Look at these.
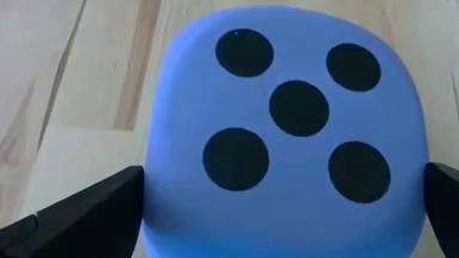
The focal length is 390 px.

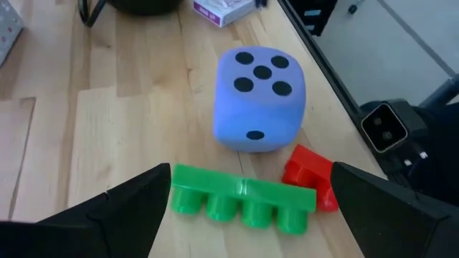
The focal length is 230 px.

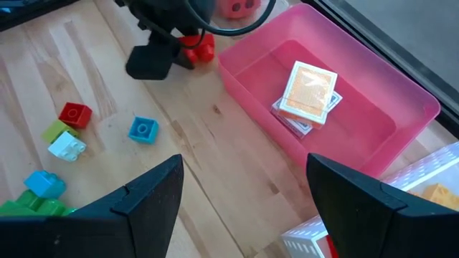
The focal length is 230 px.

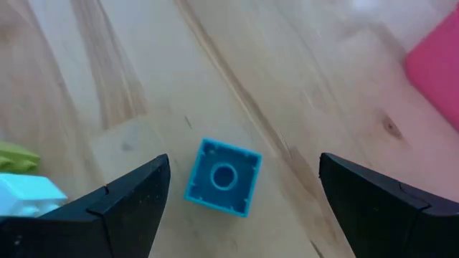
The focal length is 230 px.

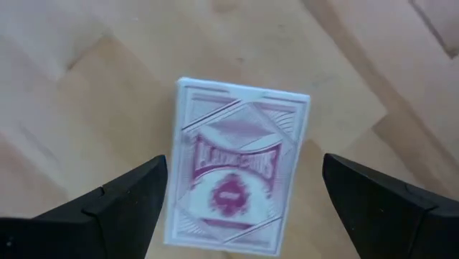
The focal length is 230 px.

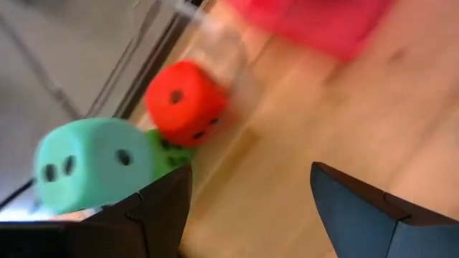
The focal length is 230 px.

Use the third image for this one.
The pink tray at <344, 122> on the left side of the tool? no
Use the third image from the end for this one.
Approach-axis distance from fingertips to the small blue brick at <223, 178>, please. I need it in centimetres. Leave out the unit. 0.7
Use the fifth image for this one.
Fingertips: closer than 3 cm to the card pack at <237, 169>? yes
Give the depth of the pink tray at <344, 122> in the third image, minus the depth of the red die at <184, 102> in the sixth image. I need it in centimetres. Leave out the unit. 10.4
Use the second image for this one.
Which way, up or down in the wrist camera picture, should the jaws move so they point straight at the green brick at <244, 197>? down
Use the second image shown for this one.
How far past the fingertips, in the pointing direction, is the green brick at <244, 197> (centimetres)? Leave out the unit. 7.2
